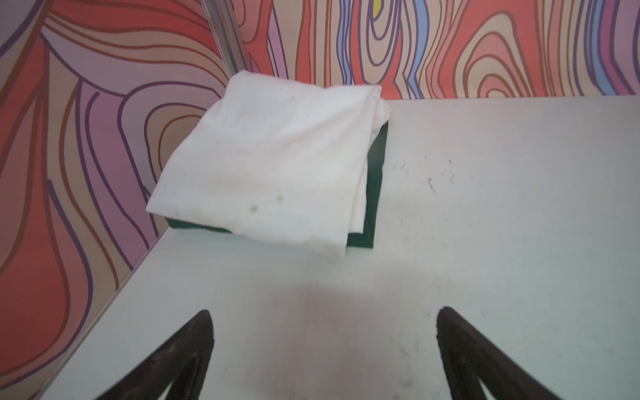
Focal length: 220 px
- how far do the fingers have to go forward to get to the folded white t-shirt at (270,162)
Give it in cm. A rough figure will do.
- 16 cm
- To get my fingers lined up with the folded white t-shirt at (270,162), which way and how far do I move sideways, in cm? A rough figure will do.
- 5 cm to the left
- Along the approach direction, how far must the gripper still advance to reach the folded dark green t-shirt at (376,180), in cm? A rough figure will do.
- 19 cm
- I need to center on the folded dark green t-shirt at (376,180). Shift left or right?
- right
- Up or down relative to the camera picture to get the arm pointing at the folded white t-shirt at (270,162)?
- up
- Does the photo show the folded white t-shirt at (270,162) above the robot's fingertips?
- yes
